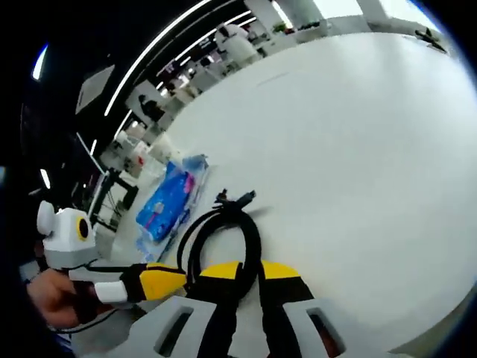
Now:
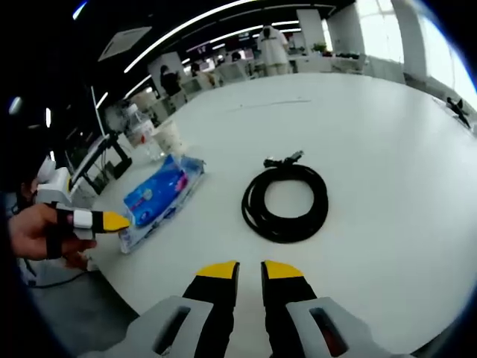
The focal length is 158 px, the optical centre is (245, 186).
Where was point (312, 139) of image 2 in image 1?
[302, 100]
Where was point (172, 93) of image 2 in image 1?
[157, 118]
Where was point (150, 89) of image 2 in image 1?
[135, 123]
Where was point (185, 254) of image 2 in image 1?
[211, 250]
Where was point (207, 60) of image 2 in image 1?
[179, 77]
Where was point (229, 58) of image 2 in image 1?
[199, 68]
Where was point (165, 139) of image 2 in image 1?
[161, 151]
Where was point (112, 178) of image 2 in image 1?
[124, 211]
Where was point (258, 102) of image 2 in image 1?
[240, 92]
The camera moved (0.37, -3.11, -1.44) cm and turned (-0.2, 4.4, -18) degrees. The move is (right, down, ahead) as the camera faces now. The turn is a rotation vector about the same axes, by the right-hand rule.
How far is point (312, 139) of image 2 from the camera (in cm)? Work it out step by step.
Same point in image 1: (302, 100)
Lens distortion: too large to triangulate
Estimated depth ~ 26.2 cm
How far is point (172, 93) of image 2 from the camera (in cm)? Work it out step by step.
Same point in image 1: (157, 118)
Lens distortion: too large to triangulate
Estimated depth ~ 261.2 cm
